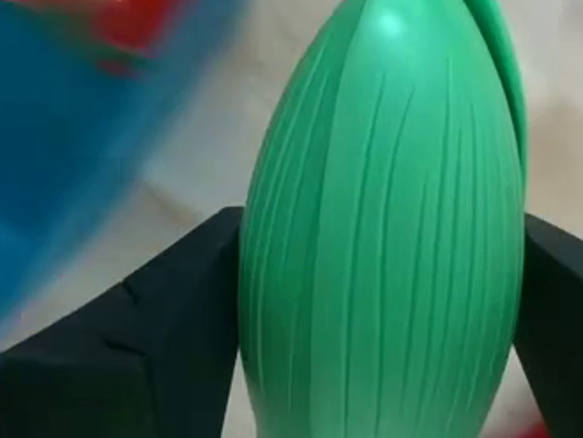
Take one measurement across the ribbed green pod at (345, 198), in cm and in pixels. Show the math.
Actual size ≈ 4.5 cm
Edge pixels: (249, 198), (522, 198)
Size in pixels = 522 − 249 = 273 px
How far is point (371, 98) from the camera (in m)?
0.09
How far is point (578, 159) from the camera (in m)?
0.18
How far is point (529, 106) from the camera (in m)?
0.18
